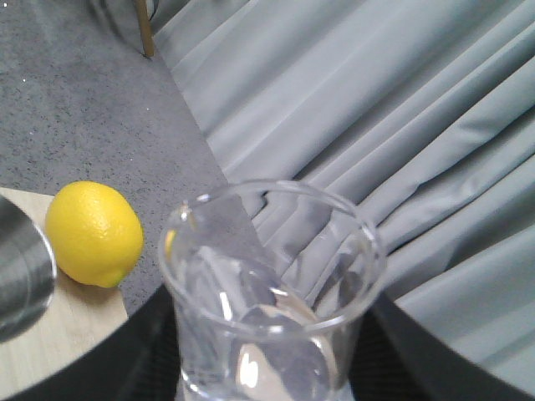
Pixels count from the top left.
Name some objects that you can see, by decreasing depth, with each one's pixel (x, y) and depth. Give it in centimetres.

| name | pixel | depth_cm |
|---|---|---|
| gray curtain | [420, 114] | 55.5 |
| yellow lemon | [94, 235] | 29.1 |
| metal cup | [28, 266] | 11.9 |

